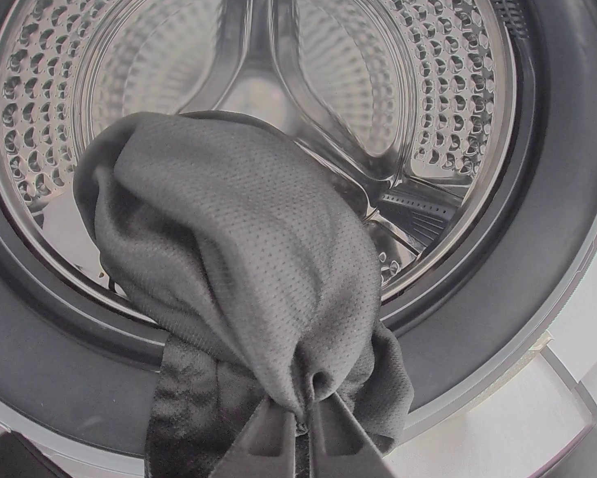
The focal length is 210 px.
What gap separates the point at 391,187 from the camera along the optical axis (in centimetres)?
34.9

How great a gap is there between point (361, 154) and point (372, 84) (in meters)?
0.116

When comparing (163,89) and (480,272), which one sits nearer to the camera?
(480,272)

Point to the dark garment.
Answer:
[250,277]

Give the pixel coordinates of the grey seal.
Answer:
(13, 334)

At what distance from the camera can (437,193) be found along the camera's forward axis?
0.261 metres

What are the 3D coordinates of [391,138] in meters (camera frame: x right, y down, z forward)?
(0.155, -0.172, 0.329)

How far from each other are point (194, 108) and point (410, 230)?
0.326 meters

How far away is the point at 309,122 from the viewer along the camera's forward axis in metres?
0.268

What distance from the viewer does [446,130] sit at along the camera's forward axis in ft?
0.826

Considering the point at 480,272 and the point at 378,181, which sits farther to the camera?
the point at 378,181

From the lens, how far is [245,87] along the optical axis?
225 mm

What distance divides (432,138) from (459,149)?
0.171 feet

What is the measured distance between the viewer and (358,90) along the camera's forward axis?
0.926ft

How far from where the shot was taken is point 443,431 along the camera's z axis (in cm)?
36.1

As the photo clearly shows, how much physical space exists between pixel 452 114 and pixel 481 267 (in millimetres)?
247

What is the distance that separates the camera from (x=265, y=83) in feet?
0.751

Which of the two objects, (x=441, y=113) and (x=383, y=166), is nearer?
(x=441, y=113)

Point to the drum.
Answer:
(364, 57)

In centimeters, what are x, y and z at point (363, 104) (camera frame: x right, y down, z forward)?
(9.9, -20.9, 29.3)
